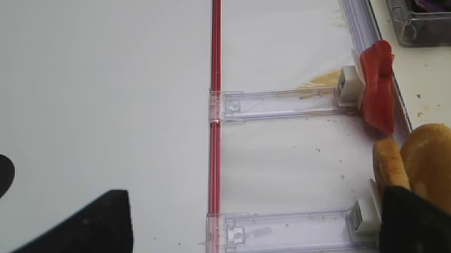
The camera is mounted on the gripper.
In the approach direction, what's the distance between the fingertips and the tomato slice at column 377, row 108? 22.5 centimetres
Would the hand remain short of the red strip at column 215, row 130 following a 15 centimetres forward move along its axis? Reply YES or NO. YES
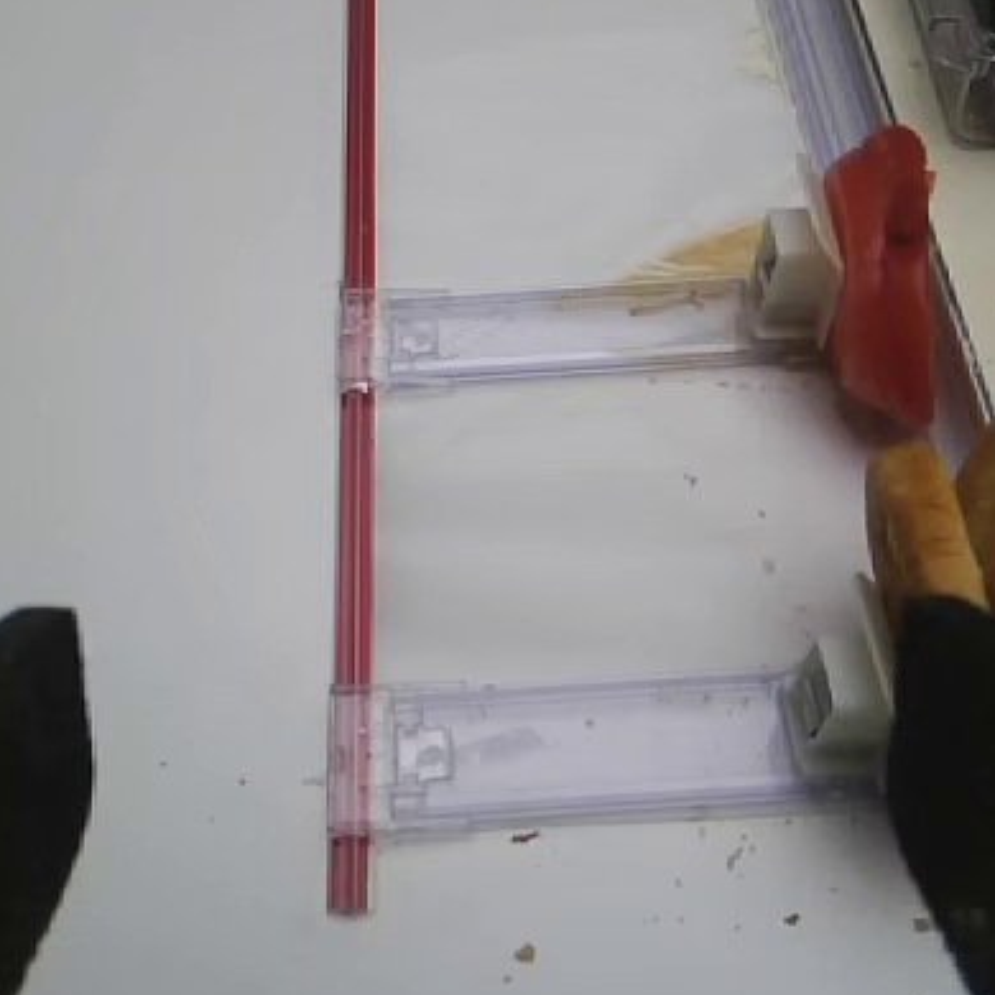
In the approach direction, what's the distance between the fingertips and the tomato slice at column 878, row 190? 24.7 centimetres
Would the hand remain short of the red strip at column 358, row 422 following a 60 centimetres forward move along its axis? Reply YES or NO. NO
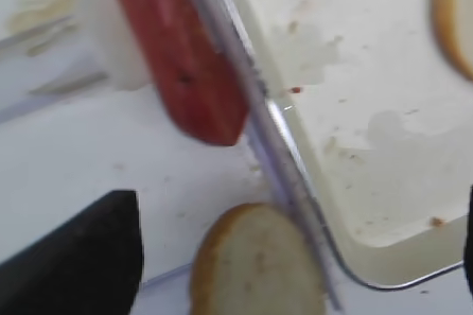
In the approach direction, what's the distance between the fingertips and the tomato slice at column 195, row 76? 7.6 centimetres
